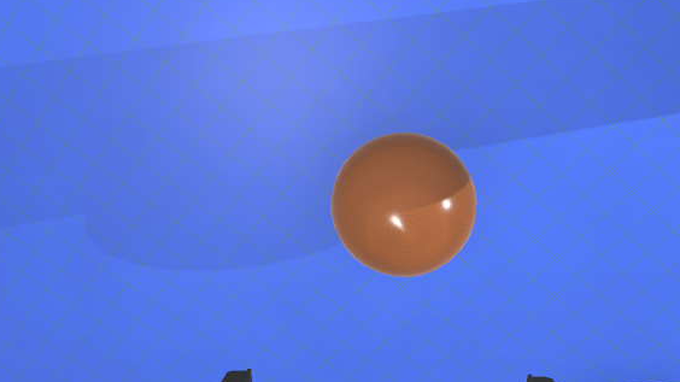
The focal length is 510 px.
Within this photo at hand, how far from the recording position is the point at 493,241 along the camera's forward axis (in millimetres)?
278

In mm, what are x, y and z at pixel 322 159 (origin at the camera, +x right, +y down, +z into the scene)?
(-9, -16, 267)

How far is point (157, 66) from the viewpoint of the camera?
0.840ft

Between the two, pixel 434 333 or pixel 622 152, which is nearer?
pixel 622 152

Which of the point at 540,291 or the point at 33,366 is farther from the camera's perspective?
the point at 33,366

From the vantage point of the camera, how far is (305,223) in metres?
0.280

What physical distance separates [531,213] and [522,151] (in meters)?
0.035

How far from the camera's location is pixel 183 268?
0.965 feet

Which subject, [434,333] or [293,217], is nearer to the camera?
[293,217]

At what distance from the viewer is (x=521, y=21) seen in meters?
0.238

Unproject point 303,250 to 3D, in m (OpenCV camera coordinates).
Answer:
(-0.020, 0.033, 0.286)

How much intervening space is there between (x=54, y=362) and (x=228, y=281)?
128 mm

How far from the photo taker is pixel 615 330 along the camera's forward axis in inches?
11.51

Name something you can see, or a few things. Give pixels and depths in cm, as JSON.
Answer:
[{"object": "ball", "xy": [403, 204], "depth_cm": 20.4}]

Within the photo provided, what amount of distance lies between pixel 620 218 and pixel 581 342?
7.9cm

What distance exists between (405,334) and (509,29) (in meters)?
0.177

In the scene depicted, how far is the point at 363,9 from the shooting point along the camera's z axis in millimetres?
241

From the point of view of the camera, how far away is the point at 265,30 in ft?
0.810
